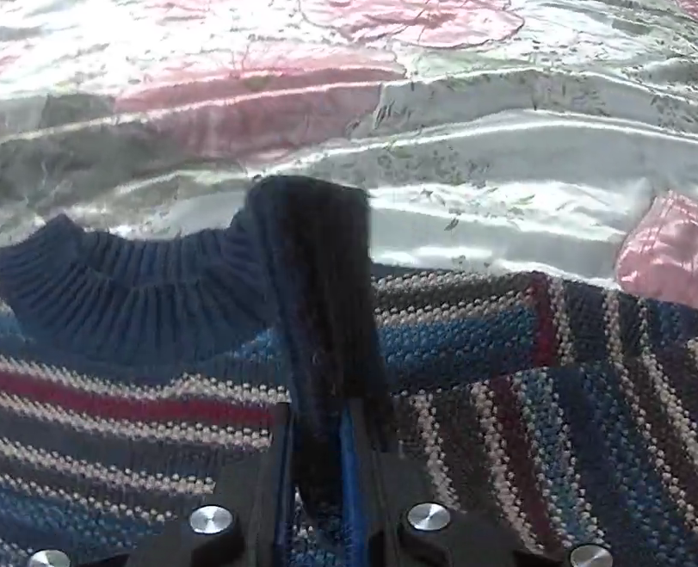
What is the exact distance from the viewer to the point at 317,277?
0.122 metres

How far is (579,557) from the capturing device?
66 mm

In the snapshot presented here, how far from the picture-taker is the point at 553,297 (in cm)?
23.6

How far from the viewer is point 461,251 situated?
0.272 m

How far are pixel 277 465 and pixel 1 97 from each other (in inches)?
17.79

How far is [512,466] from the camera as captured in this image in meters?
0.187

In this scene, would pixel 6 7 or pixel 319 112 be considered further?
pixel 6 7

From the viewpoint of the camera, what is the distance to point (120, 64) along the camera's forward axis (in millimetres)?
417

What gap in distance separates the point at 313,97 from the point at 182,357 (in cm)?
19.6

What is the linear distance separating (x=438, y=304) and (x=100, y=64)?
385 mm

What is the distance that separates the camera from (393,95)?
33.3 cm

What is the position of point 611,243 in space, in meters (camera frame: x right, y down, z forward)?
(0.145, -0.022, 0.266)

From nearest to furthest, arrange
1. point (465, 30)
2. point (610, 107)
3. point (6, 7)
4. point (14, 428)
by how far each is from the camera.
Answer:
point (14, 428) → point (610, 107) → point (465, 30) → point (6, 7)

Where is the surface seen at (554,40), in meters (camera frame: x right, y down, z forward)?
(0.187, -0.215, 0.412)

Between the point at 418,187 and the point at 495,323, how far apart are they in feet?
0.338

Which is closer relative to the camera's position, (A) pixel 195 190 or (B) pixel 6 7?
(A) pixel 195 190

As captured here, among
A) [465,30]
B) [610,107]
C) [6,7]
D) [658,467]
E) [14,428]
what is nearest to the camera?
[658,467]

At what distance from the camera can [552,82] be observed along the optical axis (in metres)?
0.336

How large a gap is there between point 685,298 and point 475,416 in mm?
140

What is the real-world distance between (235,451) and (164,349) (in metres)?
0.065

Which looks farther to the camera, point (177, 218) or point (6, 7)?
point (6, 7)

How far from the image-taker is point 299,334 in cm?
12.1

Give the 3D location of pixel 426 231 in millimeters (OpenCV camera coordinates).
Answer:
(42, -28, 281)
